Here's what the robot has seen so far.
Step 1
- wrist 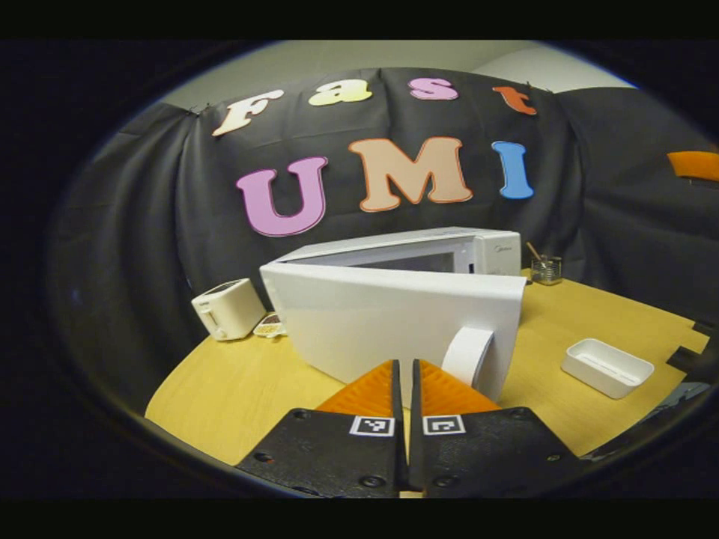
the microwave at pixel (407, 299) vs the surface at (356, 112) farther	the surface at (356, 112)
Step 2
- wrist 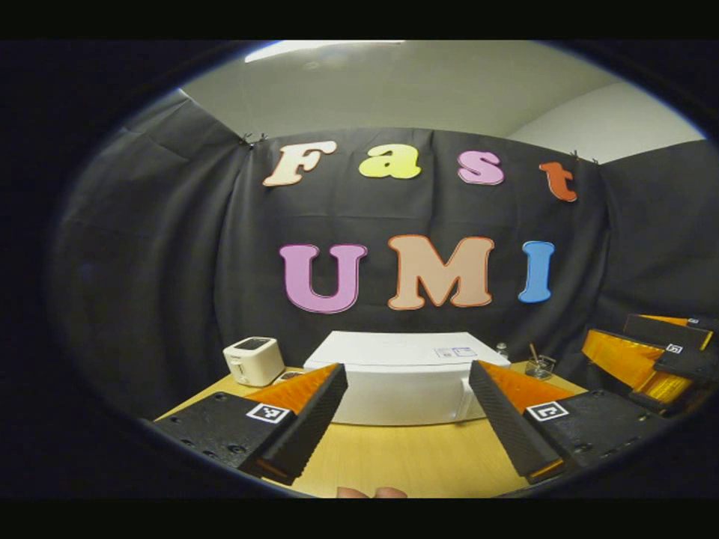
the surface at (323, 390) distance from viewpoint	3.8 inches
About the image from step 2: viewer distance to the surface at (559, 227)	23.4 inches
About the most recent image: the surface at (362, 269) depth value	27.5 inches
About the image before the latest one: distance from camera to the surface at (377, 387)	4.0 inches
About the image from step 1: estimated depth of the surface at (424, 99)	23.1 inches
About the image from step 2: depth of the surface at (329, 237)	28.4 inches
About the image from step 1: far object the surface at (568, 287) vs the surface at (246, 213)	the surface at (246, 213)
